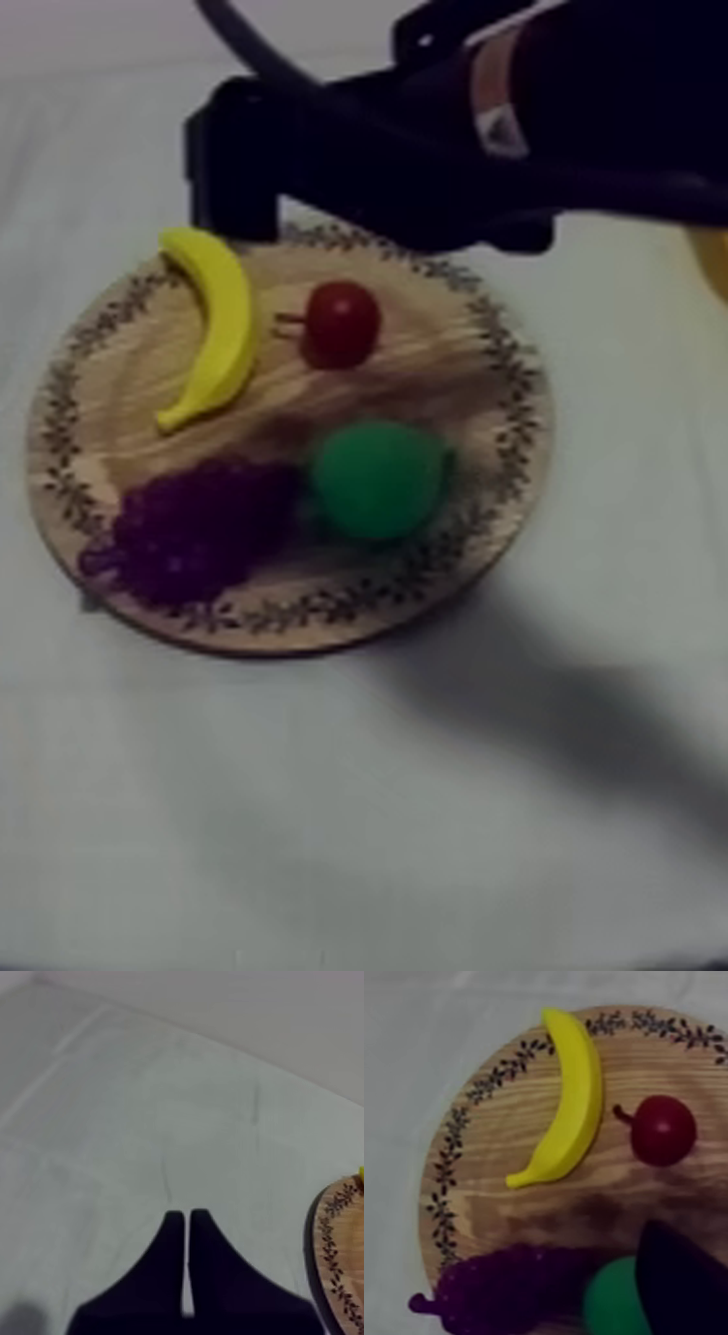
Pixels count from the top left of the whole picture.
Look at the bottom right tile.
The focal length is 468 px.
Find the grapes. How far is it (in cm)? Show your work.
Pixel: (509, 1288)
Endpoints: (438, 1314), (599, 1263)
Span in pixels = sqrt((599 - 438)**2 + (1314 - 1263)**2) = 169 px
Actual span ~ 12.2 cm
Depth = focal length * actual span / span in pixels = 468 * 12.2 / 169 = 33.8 cm
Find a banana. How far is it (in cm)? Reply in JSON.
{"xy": [565, 1097], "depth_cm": 33.7}
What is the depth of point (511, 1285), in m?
0.315
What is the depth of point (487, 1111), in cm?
39.3
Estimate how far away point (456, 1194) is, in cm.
38.0
